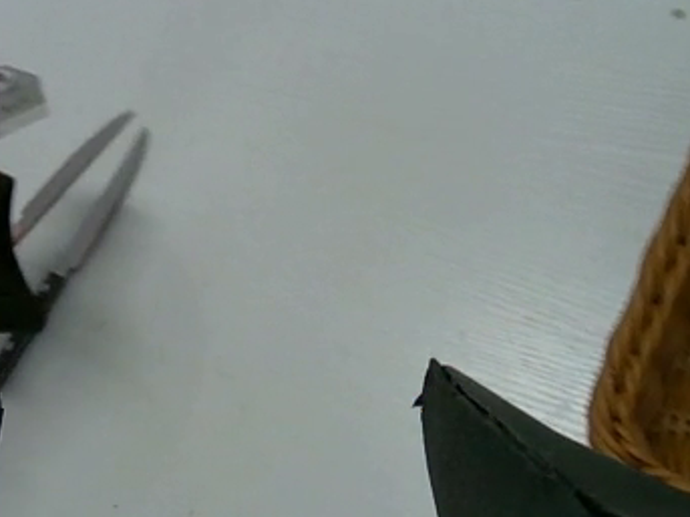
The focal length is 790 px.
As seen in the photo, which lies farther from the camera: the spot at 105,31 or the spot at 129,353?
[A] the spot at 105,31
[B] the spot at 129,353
[A] the spot at 105,31
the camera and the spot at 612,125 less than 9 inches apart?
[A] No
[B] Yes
[A] No
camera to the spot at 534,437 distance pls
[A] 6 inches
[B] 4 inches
[B] 4 inches
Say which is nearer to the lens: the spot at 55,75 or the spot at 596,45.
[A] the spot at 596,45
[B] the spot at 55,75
[A] the spot at 596,45
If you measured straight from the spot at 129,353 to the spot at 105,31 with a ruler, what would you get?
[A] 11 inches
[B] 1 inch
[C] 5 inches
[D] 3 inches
[A] 11 inches
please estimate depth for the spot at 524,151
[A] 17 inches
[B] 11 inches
[A] 17 inches
